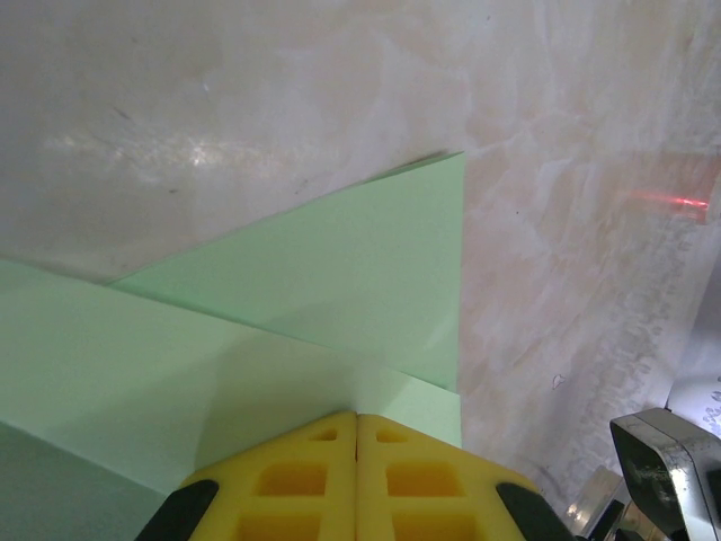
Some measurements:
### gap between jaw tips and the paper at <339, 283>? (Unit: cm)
4

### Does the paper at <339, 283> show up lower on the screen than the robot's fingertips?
no

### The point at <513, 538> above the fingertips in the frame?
no

